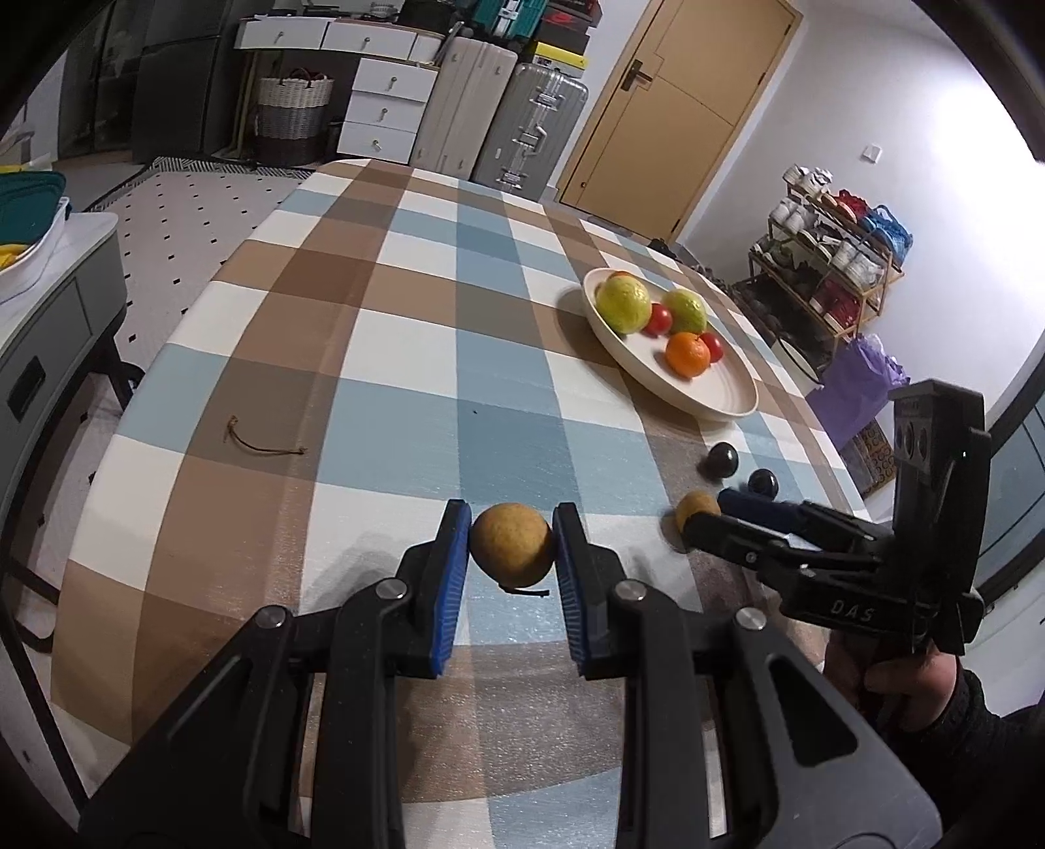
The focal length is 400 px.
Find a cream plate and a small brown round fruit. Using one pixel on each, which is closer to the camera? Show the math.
Cream plate: pixel (723, 393), depth ≈ 34.9 cm
Small brown round fruit: pixel (509, 541), depth ≈ 11.1 cm
Compare the depths: 11.1 < 34.9
Closer to the camera: small brown round fruit
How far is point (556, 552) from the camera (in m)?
0.112
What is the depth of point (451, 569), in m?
0.090
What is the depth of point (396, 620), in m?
0.073
